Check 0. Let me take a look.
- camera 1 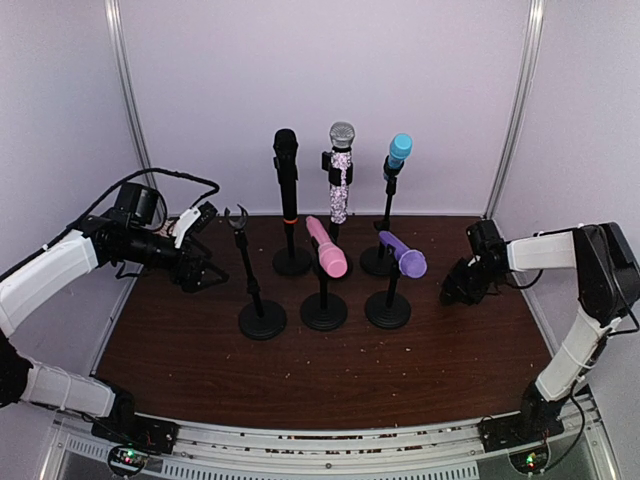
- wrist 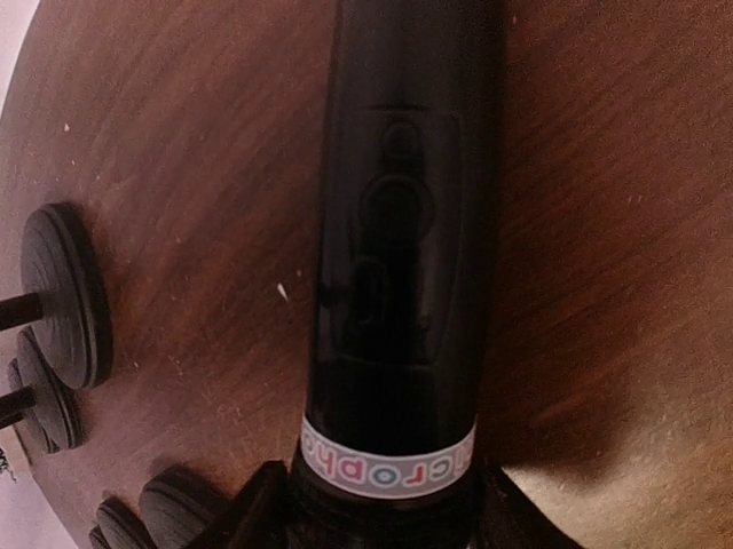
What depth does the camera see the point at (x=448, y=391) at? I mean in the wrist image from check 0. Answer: Roughly 6.6 cm.
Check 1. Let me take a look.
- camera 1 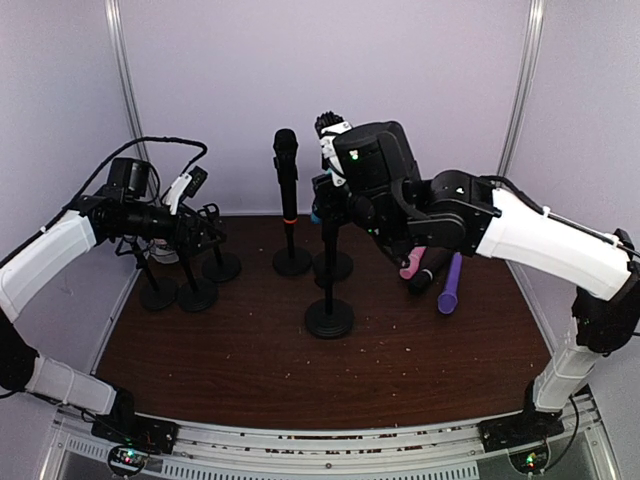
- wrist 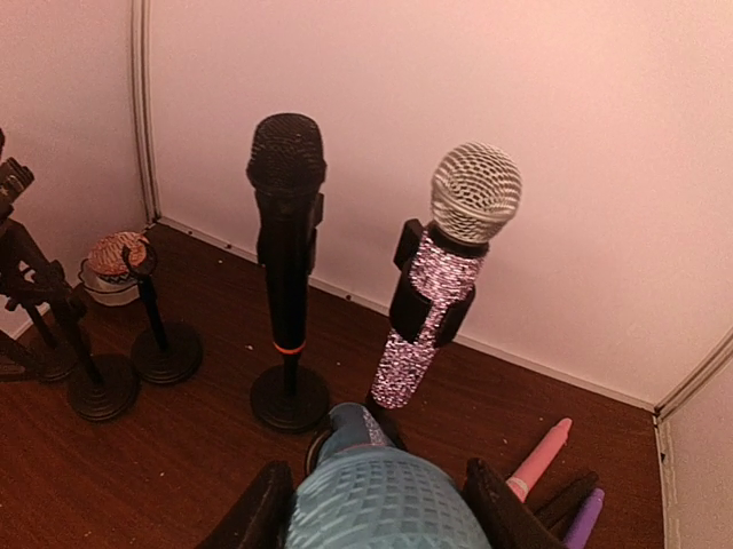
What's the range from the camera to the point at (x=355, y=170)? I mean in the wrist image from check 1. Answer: Around 58.6 cm.
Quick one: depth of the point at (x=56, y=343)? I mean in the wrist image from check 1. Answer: Roughly 45.5 cm from the viewpoint.
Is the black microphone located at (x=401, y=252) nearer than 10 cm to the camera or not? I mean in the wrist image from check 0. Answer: yes
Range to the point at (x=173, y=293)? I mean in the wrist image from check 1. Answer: Somewhere near 61.9 cm.
